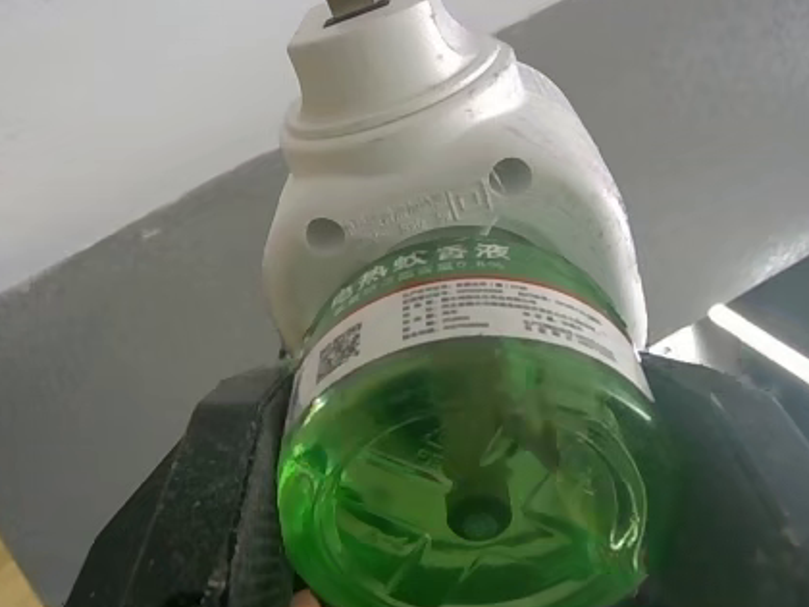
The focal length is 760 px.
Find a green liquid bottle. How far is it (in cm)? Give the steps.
Location: (476, 471)
Opposite edges: (286, 436), (661, 436)
Apparent size = 661 - 286 = 375 px
Physical size ≈ 3.7 cm
Distance = focal length × physical size / apparent size = 760 × 3.7 / 375 = 7.5 cm
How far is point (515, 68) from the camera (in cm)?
9.7
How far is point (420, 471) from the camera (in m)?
0.076
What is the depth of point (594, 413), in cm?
7.1
